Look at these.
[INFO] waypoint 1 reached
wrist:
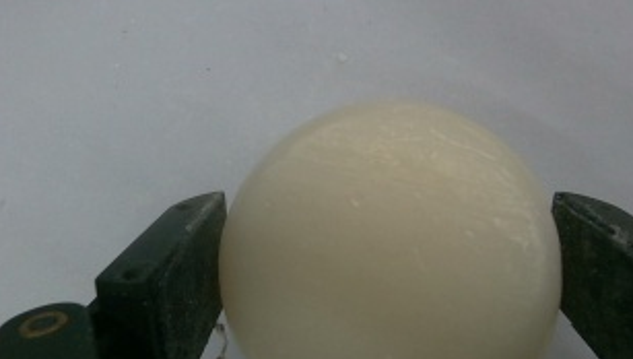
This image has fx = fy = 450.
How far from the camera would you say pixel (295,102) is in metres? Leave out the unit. 0.12
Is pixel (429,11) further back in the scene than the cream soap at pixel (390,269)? Yes.
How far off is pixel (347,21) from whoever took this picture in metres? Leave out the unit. 0.12
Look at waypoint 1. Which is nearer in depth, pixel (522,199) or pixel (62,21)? pixel (522,199)
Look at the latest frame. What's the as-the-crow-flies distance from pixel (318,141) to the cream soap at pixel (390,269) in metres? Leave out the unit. 0.03
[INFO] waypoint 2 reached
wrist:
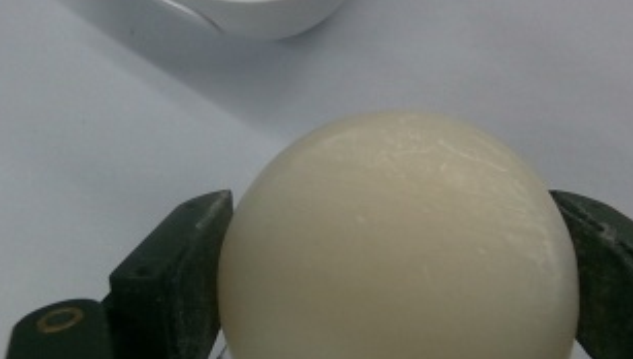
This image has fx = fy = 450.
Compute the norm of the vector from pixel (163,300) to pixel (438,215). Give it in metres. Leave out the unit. 0.05
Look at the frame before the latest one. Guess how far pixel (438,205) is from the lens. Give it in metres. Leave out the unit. 0.08
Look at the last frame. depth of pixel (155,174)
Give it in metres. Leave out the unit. 0.18
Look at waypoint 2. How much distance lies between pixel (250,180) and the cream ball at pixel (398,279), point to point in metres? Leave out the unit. 0.10
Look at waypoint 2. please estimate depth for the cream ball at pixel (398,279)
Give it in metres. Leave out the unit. 0.07
